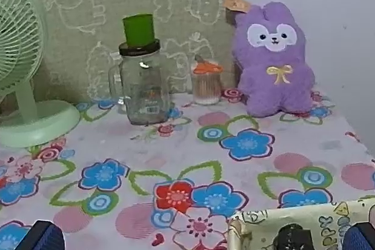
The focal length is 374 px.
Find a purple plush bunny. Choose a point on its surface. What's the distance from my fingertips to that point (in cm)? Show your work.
Where the fingertips would meet: pixel (205, 226), depth ~ 12.9 cm
Purple plush bunny: pixel (274, 61), depth ~ 62.8 cm
Forward = object depth - fingertip depth = 62.8 - 12.9 = 49.9 cm
Right of the fingertips ~ 12.2 cm
Down from the fingertips ~ -14.3 cm
Distance = sqrt(forward**2 + right**2 + down**2) = sqrt(49.9**2 + 12.2**2 + (-14.3)**2) = 53.3 cm
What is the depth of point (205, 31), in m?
0.73
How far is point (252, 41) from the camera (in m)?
0.65
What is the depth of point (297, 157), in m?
0.52
